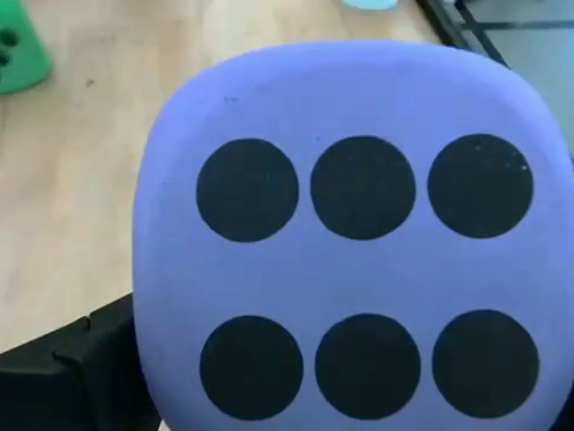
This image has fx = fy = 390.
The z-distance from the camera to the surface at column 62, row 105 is 381 mm.
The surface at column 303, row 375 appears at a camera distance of 63 mm.
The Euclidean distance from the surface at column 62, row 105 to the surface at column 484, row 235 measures 418 mm.
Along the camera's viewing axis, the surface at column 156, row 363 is 66 mm out.
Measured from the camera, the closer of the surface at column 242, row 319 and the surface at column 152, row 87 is the surface at column 242, row 319.
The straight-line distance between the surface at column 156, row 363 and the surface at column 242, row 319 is 17 mm.
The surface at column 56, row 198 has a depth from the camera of 330 mm.
